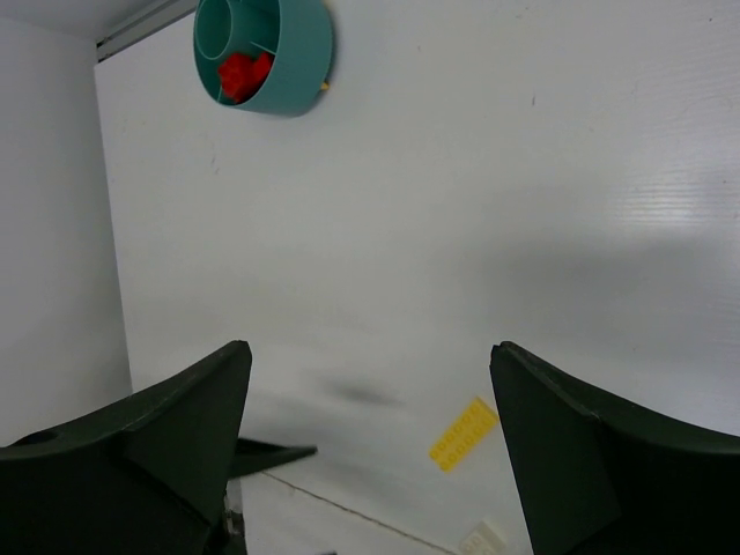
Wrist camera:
Prompt: Does the distance from the fingertips to the yellow lego at x=479, y=419, in a straight line, come to at most 20cm? Yes or no?
Response: no

Prompt: Going by the photo, to move the yellow lego at x=479, y=419 to where the teal divided bowl at x=291, y=29 is, would you go right or left?
Response: left

Prompt: In screen terms, is the yellow lego at x=479, y=419 up or down from the teal divided bowl at x=291, y=29?
Response: down

